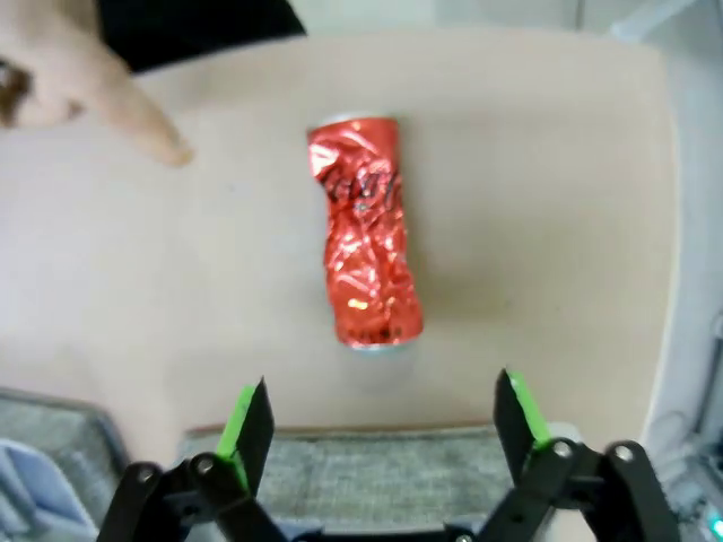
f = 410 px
**How long does the red can measure from end to end (centimeters)?**
11.8

**camera to the red can distance pls
Answer in centimeters.**
21.5

**How wide is the red can where the fingers would close on it (centimeters)?**
4.2

